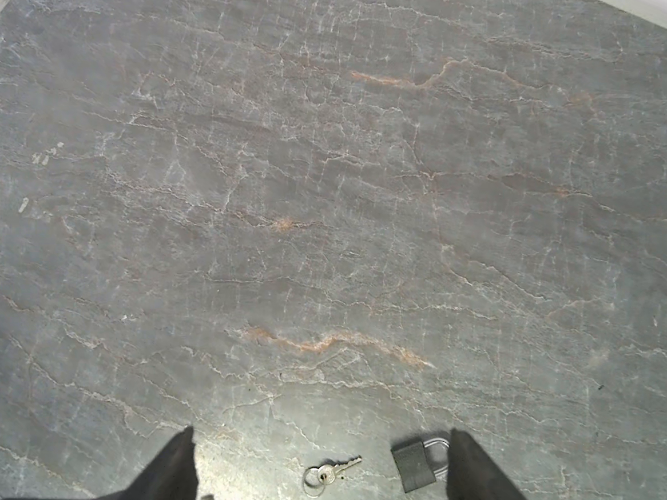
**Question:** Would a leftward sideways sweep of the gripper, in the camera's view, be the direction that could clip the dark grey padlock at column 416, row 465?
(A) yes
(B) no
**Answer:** B

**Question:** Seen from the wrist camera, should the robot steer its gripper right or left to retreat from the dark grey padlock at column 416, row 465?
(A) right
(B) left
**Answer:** B

